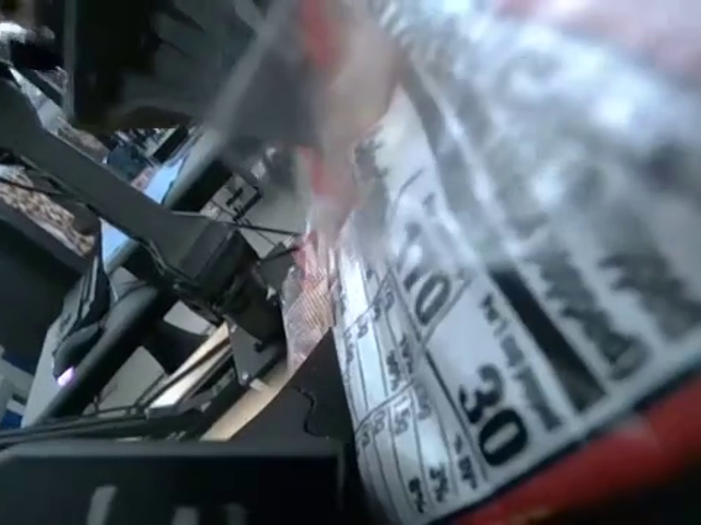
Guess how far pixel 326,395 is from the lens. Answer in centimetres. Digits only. 7.0
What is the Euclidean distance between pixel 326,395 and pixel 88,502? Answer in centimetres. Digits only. 4.1
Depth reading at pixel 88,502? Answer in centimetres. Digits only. 3.2
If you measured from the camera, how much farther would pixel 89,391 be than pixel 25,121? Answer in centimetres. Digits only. 26.1
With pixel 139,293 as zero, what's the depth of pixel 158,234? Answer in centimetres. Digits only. -29.9
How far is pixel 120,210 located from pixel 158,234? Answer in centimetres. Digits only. 4.5
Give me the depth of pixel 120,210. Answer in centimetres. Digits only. 47.5
